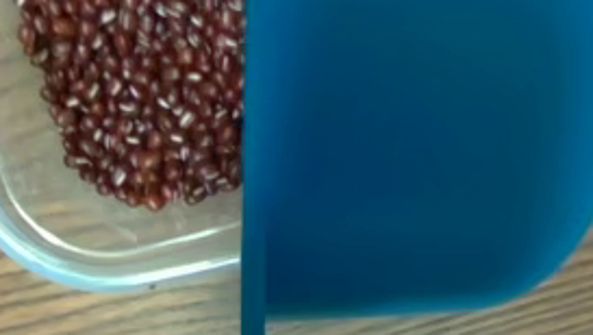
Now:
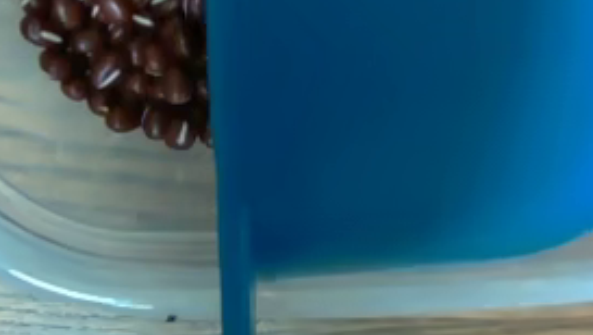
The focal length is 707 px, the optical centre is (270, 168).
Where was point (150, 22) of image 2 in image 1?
[138, 140]
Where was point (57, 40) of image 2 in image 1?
[85, 162]
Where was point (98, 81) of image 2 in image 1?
[116, 181]
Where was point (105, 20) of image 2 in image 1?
[112, 147]
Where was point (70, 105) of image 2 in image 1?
[119, 203]
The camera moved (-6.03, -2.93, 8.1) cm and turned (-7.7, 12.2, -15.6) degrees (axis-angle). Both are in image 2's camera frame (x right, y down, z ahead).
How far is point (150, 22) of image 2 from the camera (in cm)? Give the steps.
Match in image 1: (138, 140)
Lens distortion: small
Corrected for the turn = (138, 140) rotated by (7.7, -12.2, 15.6) degrees = (-2, -20)
Disparity in x = -2 - 150 = -152 px
Pixels from centre = -2 - 270 = -272 px
Depth = (focal length * move right - pixels from centre * move ahead) / disparity = (707 * (-6.03) - (-272) * 8.1) / (-152) = (-4263.21 - (-2203.2)) / (-152) = -2060.01 / (-152) = 13.6 cm
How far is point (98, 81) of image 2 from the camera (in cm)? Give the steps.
Match in image 1: (116, 181)
Lens distortion: small
Corrected for the turn = (116, 181) rotated by (7.7, -12.2, 15.6) degrees = (-37, 17)
Disparity in x = -37 - 98 = -135 px
Pixels from centre = -37 - 270 = -307 px
Depth = (focal length * move right - pixels from centre * move ahead) / disparity = (707 * (-6.03) - (-307) * 8.1) / (-135) = (-4263.21 - (-2486.7)) / (-135) = -1776.51 / (-135) = 13.2 cm
